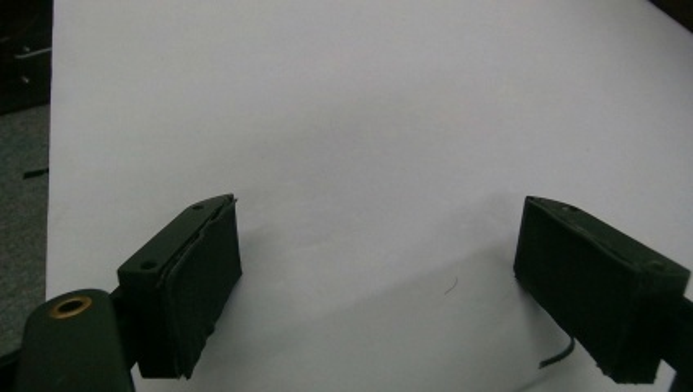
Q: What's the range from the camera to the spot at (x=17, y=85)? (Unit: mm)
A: 1005 mm
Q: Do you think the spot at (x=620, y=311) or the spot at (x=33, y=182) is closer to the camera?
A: The spot at (x=620, y=311)
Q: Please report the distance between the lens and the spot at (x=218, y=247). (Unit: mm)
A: 79 mm
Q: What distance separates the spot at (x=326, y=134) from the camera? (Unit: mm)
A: 124 mm
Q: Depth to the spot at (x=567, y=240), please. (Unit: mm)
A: 73 mm
